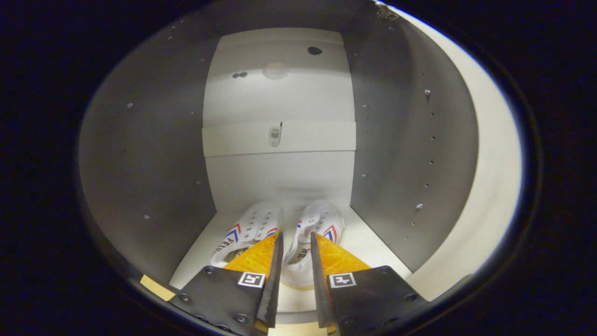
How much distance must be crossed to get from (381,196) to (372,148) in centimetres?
10.1

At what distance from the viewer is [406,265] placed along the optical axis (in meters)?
0.15

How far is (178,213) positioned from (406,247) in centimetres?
36.2

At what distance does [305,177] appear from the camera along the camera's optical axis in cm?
33.3

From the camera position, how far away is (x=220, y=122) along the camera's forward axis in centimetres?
27.4

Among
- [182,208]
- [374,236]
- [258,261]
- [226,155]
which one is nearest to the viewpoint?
[258,261]

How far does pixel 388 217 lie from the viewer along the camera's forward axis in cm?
21.5

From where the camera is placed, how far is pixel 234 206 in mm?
335

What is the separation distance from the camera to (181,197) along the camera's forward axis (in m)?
0.20

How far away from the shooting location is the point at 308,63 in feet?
0.85

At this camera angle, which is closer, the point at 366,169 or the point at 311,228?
the point at 311,228

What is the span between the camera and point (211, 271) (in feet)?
0.20

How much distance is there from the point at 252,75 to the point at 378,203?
0.39m

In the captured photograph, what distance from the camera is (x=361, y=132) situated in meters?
0.29

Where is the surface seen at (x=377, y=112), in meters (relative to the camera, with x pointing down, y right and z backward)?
(-0.121, 0.129, -0.219)

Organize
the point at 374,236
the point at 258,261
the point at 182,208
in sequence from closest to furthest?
the point at 258,261 → the point at 182,208 → the point at 374,236

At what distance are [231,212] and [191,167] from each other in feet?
0.53

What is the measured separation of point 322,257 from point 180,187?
0.25 meters

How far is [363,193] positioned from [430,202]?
6.99 inches

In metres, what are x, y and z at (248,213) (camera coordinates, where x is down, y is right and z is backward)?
(0.088, -0.105, -0.279)

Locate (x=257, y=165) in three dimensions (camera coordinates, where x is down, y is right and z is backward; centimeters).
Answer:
(-2.1, -9.3, -31.2)

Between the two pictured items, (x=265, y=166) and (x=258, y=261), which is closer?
(x=258, y=261)

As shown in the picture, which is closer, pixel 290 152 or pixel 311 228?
pixel 311 228
